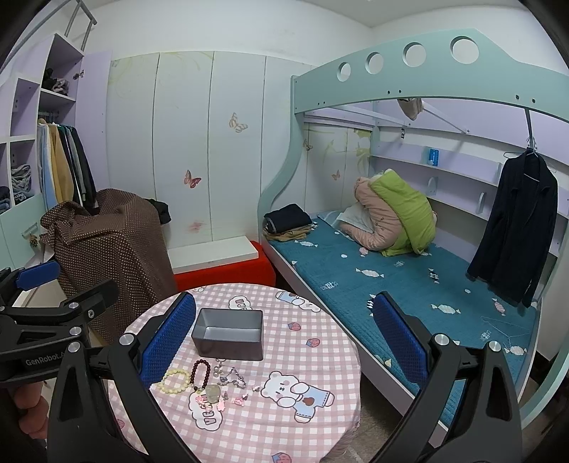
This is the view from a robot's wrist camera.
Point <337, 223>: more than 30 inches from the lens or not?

Yes

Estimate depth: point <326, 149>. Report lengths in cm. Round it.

178 centimeters

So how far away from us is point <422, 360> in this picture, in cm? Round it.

6 centimeters

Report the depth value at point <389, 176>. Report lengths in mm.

1410 millimeters

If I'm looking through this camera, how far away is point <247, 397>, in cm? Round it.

32 centimeters

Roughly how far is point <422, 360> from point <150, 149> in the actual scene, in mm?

1623 millimeters

